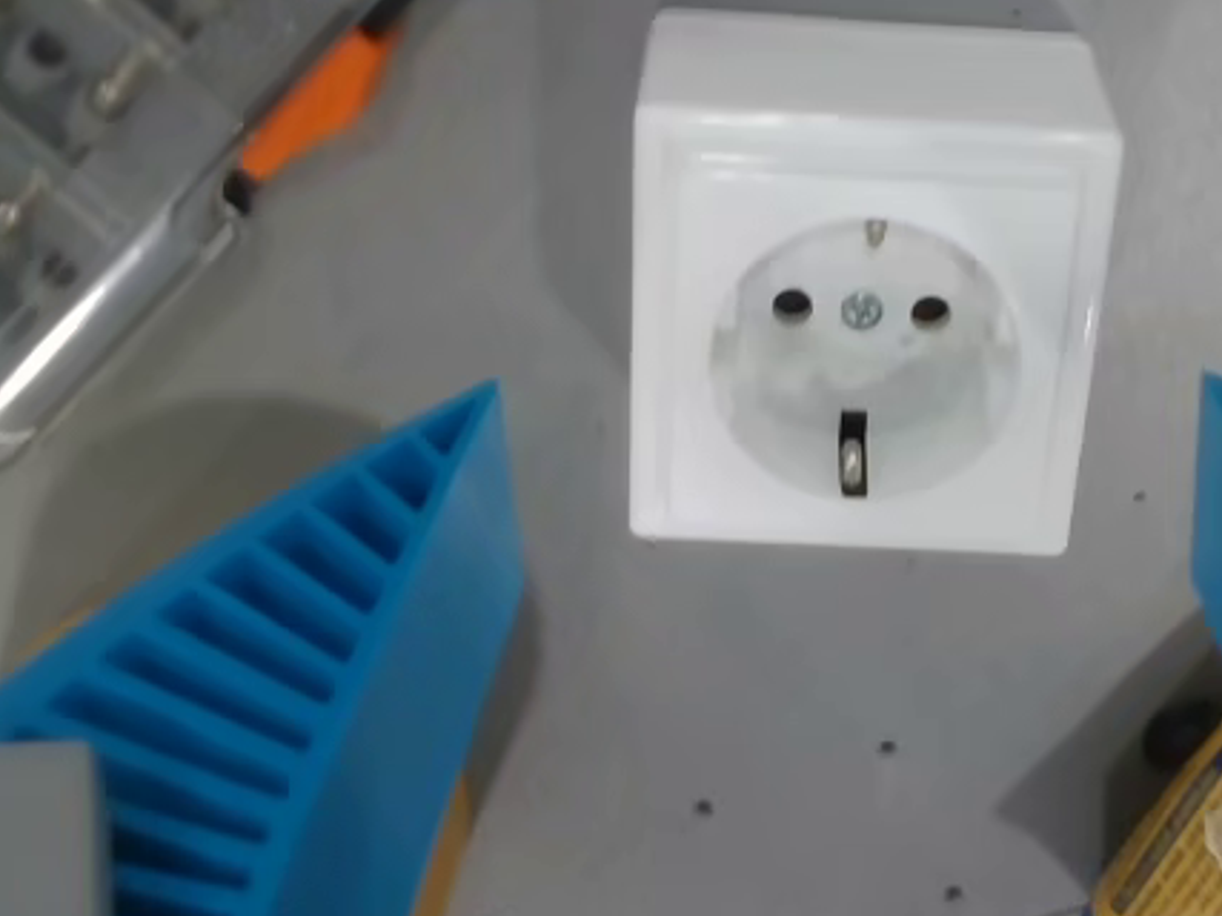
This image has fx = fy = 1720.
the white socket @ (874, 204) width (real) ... 6cm
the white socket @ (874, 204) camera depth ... 21cm
